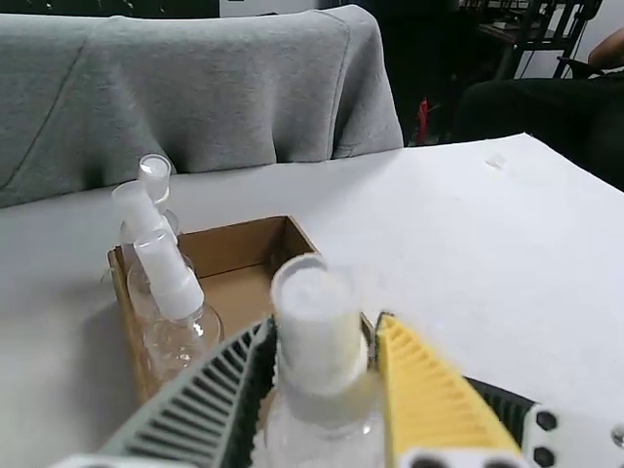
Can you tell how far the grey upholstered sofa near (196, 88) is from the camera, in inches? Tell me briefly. The distance from the camera to the grey upholstered sofa near (196, 88) is 17 in.
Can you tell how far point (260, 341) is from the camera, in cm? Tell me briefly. From the viewpoint of this photo, point (260, 341) is 11 cm away.
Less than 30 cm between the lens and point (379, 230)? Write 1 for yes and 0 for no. 0
